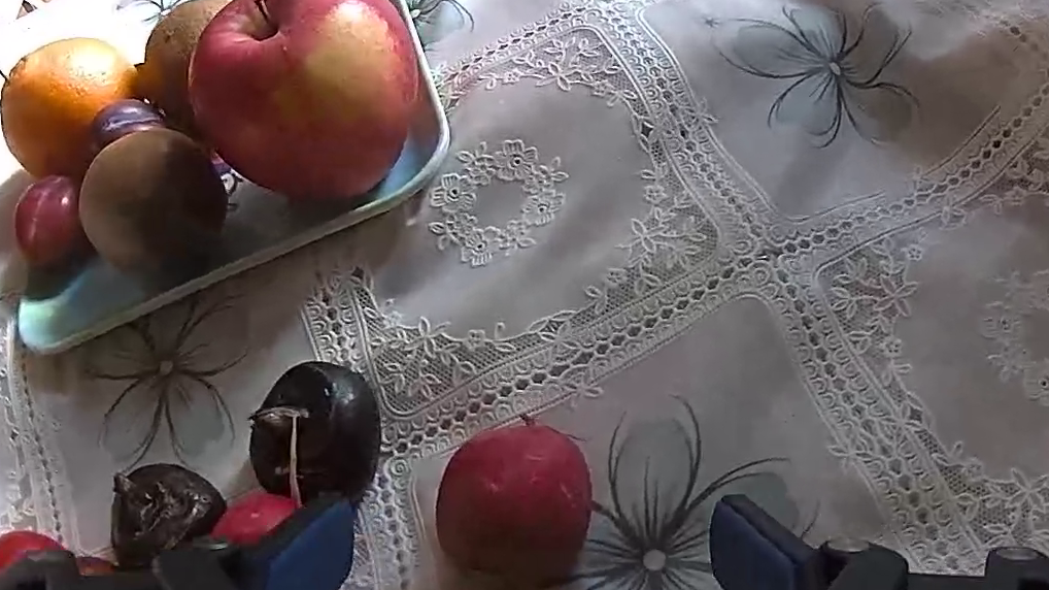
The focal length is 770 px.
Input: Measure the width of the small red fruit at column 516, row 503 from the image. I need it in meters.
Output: 0.038 m
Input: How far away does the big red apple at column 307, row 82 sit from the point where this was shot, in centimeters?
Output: 20.8 cm
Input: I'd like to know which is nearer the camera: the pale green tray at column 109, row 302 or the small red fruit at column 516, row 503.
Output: The small red fruit
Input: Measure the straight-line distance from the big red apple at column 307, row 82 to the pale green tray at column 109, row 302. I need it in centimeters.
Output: 12.7 cm
